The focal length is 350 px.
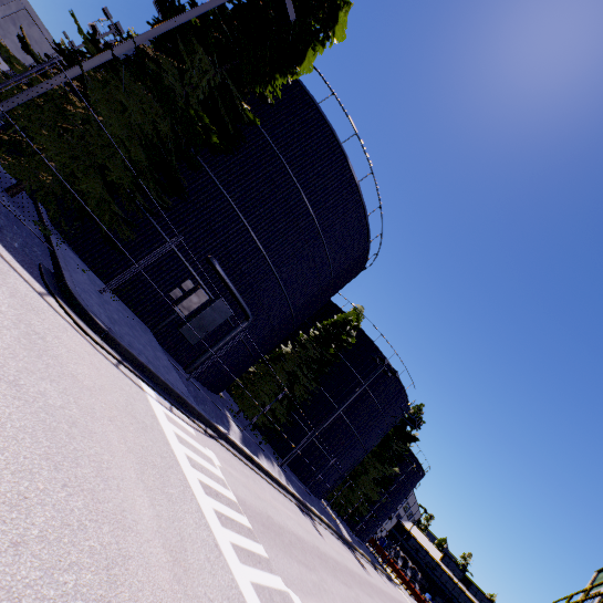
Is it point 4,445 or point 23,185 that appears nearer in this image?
point 4,445

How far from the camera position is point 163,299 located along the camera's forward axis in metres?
14.6

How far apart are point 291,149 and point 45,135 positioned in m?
9.58

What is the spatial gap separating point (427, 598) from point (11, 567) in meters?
87.2

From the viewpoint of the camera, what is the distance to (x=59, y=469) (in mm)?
3560

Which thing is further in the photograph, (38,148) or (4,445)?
(38,148)

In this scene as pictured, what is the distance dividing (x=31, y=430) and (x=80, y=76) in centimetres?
971

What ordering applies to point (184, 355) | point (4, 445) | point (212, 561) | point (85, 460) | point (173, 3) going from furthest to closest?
1. point (184, 355)
2. point (173, 3)
3. point (212, 561)
4. point (85, 460)
5. point (4, 445)

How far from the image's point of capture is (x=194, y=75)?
10.9 m

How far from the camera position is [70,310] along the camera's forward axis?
24.7 ft

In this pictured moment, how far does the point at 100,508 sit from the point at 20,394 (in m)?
1.51

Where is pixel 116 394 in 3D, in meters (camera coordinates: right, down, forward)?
(-3.41, 1.70, 6.56)

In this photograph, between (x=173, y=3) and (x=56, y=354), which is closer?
(x=56, y=354)

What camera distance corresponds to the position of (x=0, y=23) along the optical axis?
44.0 meters

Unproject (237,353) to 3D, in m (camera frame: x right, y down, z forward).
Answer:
(-3.34, 2.66, 18.42)

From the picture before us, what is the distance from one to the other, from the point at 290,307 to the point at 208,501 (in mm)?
12963

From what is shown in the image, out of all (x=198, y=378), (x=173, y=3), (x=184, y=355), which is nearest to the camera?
(x=173, y=3)

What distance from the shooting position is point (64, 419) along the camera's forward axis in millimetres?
4327

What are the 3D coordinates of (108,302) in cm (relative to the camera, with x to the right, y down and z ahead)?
(-595, 1, 1094)

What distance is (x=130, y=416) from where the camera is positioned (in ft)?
20.8

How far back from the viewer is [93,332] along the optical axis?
310 inches

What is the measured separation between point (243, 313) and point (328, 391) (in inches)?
619

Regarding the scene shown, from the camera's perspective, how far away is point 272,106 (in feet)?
51.8
